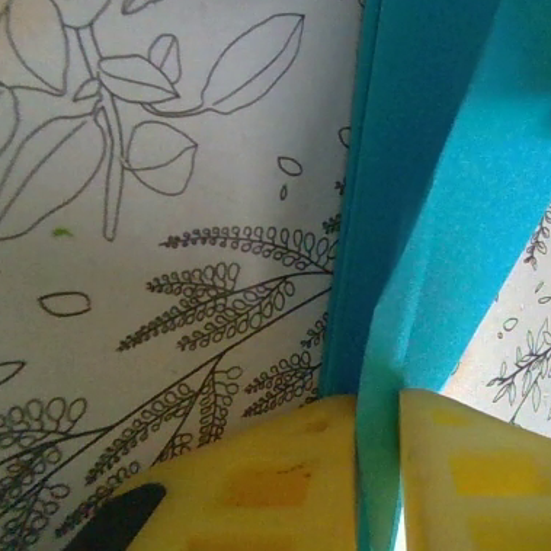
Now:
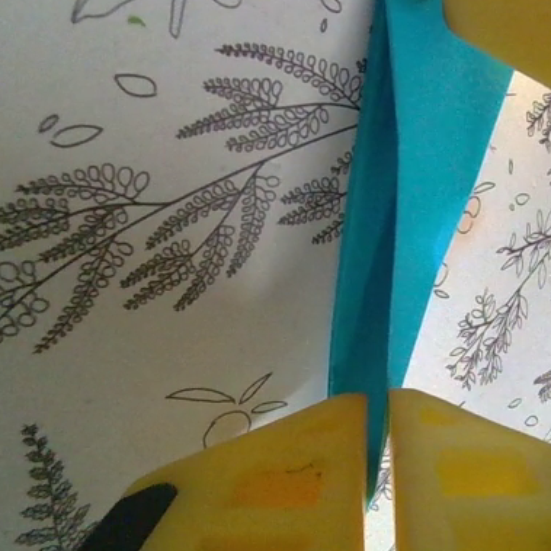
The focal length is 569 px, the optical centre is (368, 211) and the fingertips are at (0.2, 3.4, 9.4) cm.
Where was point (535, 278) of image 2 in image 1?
[529, 401]
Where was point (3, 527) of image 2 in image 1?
out of view
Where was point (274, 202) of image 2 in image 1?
[237, 395]
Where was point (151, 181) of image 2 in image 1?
[89, 406]
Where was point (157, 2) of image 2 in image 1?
[87, 206]
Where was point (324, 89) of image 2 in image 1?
[288, 260]
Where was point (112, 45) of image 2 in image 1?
[33, 266]
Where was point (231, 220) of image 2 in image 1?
[188, 426]
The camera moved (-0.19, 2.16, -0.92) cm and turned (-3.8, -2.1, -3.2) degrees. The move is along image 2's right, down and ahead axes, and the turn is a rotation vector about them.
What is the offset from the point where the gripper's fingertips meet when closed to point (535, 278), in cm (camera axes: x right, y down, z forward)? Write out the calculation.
Match in image 1: (529, 401)
Lens distortion: small
With the camera's turn undone = (529, 401) rotated by (3.8, 2.1, 3.2) degrees = (538, 371)
Disparity in y = 371 − 278 = 93 px
Pixels from centre = 371 − 211 = 160 px
Depth = (focal length × move down − pixels from centre × move ahead) ÷ disparity = (569 × 2.16 − 160 × (-0.92)) ÷ 93 = (1229.04 − (-147.2)) ÷ 93 = 1376.24 ÷ 93 = 14.8 cm
Right of the camera = (x − centre x) × depth ÷ focal length = (535 − 368) × 14.8 ÷ 569 = 4.3 cm
Down from the camera = (y − centre y) × depth ÷ focal length = (278 − 211) × 14.8 ÷ 569 = 1.7 cm
Offset = (right, down, depth) − fingertips = (4.3, 1.7, 14.8) − (0.2, 3.4, 9.4) = (4.1, -1.7, 5.4) cm
Is that point where the fingertips would close? no
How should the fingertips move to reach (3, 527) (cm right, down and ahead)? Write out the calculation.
Match in image 1: out of view, so can't triangulate
Depth ≈ 7.6 cm
Right of the camera = (x − centre x) × depth ÷ focal length = (3 − 368) × 7.6 ÷ 569 = -4.9 cm
Down from the camera = (y − centre y) × depth ÷ focal length = (527 − 211) × 7.6 ÷ 569 = 4.2 cm
Offset = (right, down, depth) − fingertips = (-4.9, 4.2, 7.6) − (0.2, 3.4, 9.4) = (-5.1, 0.8, -1.8) cm
Is that point where the fingertips would close? no
